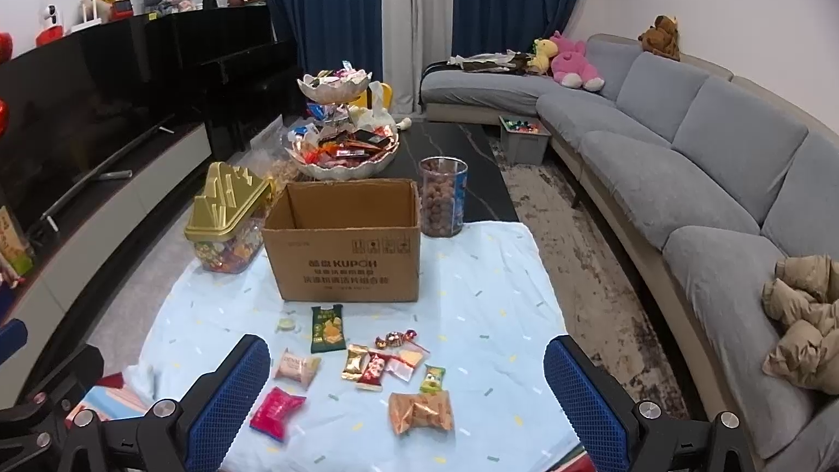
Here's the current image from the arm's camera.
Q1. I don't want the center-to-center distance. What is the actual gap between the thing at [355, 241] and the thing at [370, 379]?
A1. 10 cm

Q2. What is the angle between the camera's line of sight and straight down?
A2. 53 degrees

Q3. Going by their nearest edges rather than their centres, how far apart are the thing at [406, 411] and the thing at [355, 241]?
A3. 17 cm

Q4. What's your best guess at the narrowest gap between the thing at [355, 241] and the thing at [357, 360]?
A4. 9 cm

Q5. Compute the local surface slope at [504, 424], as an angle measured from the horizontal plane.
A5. 0 degrees

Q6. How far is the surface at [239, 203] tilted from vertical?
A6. 36 degrees

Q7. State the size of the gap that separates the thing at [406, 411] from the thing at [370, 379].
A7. 3 cm

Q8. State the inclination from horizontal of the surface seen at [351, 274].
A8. 88 degrees

